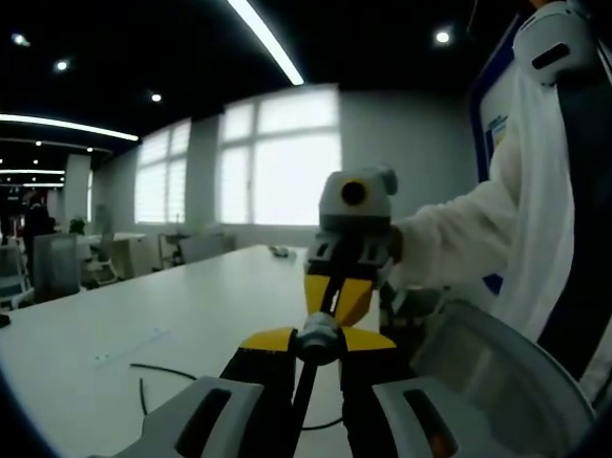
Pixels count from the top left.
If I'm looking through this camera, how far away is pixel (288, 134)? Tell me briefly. The scene depth at pixel (288, 134) is 2.59 metres.
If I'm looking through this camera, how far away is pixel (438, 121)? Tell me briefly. The scene depth at pixel (438, 121) is 2.07 metres.
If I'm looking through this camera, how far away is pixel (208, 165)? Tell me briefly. The scene depth at pixel (208, 165) is 2.94 metres.
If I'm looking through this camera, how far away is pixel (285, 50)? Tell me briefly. The scene depth at pixel (285, 50) is 1.56 metres.
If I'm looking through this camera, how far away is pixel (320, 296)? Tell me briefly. The scene depth at pixel (320, 296) is 0.16 metres.
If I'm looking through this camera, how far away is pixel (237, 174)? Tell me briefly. The scene depth at pixel (237, 174) is 2.83 metres.
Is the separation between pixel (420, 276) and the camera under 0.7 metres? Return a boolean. True
